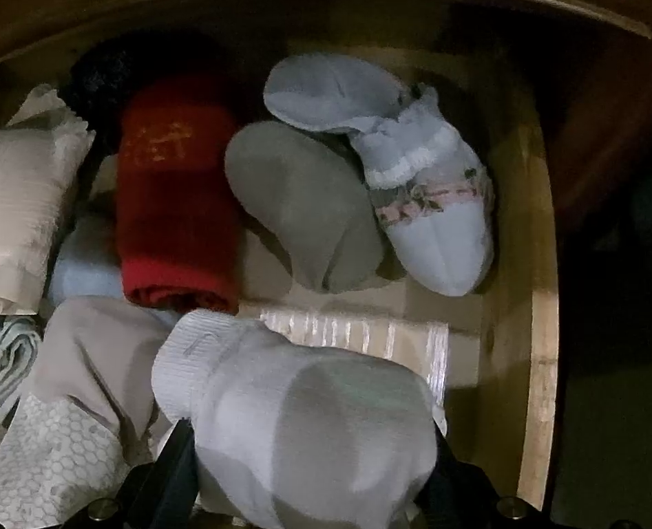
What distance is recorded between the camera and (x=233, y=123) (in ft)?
0.64

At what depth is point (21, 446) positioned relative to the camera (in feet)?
0.43

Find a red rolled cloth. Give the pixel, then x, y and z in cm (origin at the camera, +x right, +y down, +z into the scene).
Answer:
[177, 193], at (-6.3, -3.2, 17.4)

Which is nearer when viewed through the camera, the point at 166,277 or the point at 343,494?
the point at 343,494

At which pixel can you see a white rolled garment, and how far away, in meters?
[308, 428], 0.094 meters

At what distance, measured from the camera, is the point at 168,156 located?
0.584 ft

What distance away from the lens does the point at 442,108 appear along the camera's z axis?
229 mm

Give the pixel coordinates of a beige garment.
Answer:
(88, 359)

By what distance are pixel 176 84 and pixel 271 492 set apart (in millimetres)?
192

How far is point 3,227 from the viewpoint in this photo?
170mm

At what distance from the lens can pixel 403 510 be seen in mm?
83

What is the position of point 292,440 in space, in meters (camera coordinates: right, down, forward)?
(-0.008, 0.040, 0.092)

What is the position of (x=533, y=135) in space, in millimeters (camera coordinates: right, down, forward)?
(81, -53, 149)

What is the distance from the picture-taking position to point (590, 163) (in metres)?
0.14

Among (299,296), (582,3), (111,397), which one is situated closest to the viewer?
(582,3)

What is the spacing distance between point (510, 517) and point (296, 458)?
50mm

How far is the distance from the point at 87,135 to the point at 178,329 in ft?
0.46

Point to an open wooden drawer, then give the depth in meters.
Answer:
(539,331), 0.126 meters

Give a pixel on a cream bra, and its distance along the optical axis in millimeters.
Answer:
[6, 201], 173 millimeters

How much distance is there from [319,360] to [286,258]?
10.6 cm

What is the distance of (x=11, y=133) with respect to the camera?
0.620 feet

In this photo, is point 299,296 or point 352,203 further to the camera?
point 299,296
